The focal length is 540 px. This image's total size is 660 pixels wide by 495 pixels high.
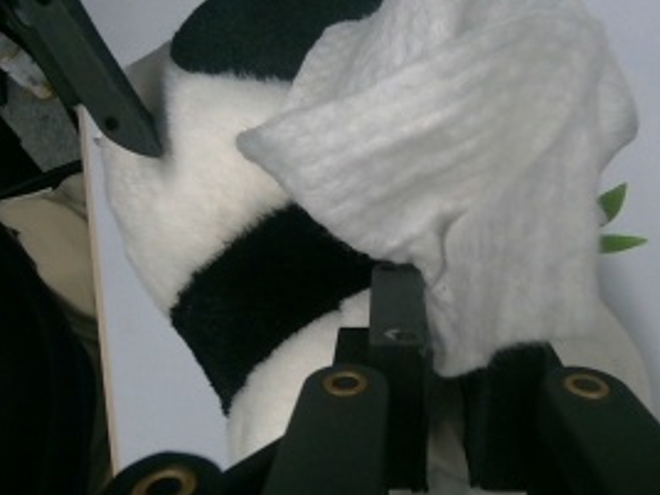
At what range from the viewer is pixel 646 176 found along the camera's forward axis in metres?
0.247

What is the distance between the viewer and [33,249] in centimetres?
39.3

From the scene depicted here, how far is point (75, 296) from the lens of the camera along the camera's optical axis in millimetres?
387

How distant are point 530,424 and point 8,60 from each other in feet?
4.317

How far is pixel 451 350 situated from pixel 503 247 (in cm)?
1.8

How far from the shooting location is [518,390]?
7.3 centimetres

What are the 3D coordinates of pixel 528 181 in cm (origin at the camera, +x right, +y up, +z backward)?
(3.1, 1.0, -8.1)

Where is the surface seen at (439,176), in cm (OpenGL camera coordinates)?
(1.8, 1.2, -8.6)

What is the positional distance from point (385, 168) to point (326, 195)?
0.011m

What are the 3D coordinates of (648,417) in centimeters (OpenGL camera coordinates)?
(3.8, -2.0, -6.0)

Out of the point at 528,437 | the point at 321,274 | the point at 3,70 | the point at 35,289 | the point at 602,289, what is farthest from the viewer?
the point at 3,70

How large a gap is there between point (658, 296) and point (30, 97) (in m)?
1.342

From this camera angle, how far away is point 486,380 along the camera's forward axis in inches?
2.93

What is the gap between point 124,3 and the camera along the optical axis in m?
0.343

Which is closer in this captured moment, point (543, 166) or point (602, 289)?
point (543, 166)

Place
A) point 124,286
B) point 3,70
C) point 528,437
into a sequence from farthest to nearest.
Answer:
point 3,70 > point 124,286 > point 528,437

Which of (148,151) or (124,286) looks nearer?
(148,151)

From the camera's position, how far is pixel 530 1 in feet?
0.276

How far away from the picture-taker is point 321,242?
0.120 metres

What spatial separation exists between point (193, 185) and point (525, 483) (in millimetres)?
115

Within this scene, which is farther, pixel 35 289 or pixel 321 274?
pixel 35 289

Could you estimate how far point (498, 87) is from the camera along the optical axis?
0.081m
